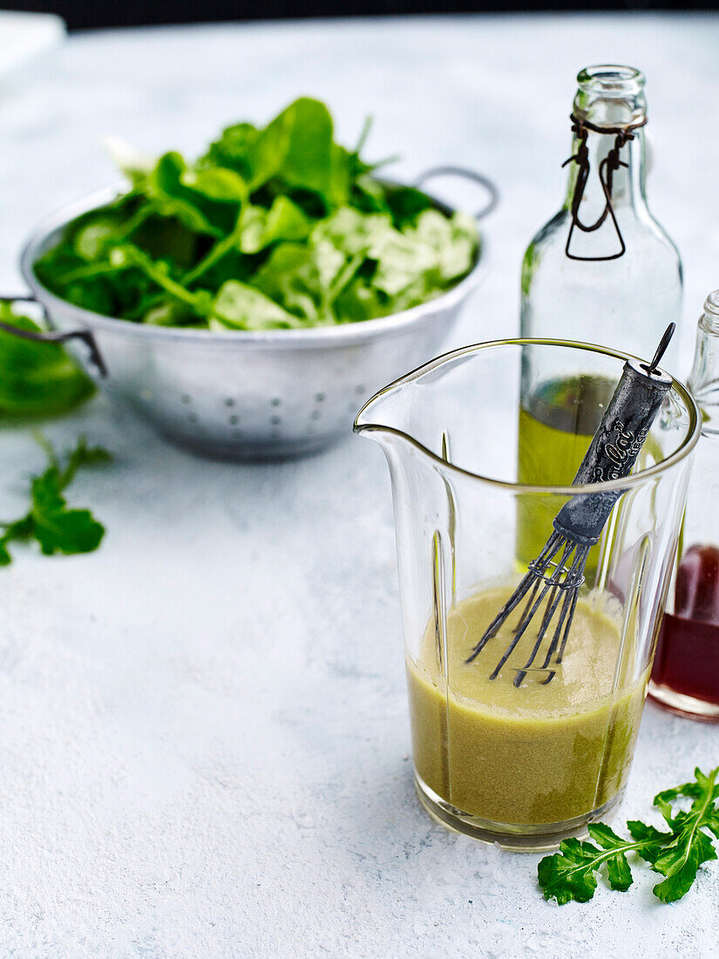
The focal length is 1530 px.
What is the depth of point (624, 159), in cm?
62.1
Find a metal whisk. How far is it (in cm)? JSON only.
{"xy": [582, 516], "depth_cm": 51.9}
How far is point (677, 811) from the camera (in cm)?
58.7
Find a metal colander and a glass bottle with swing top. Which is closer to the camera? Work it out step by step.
Metal colander: at (246, 366), depth ≈ 72.1 cm
Glass bottle with swing top: at (594, 277), depth ≈ 64.6 cm
Depths: 64.6 < 72.1
Closer to the camera: glass bottle with swing top
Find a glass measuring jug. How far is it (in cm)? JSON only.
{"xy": [482, 562], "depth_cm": 57.8}
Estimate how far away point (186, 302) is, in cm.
75.8
